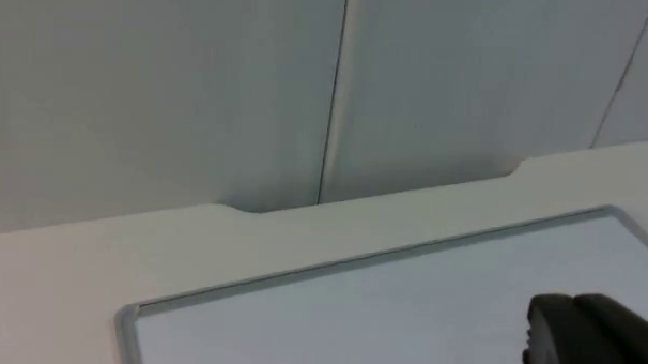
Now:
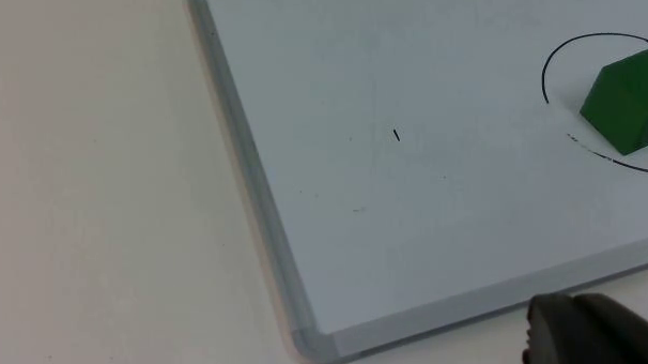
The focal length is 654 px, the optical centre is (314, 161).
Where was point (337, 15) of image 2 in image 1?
[274, 351]
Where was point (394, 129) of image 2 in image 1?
out of view
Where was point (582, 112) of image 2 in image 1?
out of view
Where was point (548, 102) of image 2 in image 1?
out of view
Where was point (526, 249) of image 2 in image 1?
out of view
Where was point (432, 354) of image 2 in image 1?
out of view
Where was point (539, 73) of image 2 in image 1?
out of view
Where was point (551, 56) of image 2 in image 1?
out of view
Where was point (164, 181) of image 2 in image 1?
out of view
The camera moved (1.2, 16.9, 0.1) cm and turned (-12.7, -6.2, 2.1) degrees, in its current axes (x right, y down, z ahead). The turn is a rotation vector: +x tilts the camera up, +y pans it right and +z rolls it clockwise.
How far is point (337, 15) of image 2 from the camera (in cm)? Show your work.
Same point in image 1: (274, 351)
Lens distortion: small
Corrected for the turn = (274, 351) rotated by (12.7, 6.2, -2.1) degrees = (349, 201)
Parallax in y = 201 − 15 = 186 px
Pixels from centre = 201 − 161 = 40 px
Depth = (focal length × move down − pixels from centre × move ahead) / parallax = (654 × 16.9 − 40 × 0.1) / 186 = (11052.6 − 4) / 186 = 11048.6 / 186 = 59.4 cm
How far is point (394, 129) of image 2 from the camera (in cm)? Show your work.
Same point in image 1: out of view, so can't triangulate
Depth by eye ≈ 51.0 cm
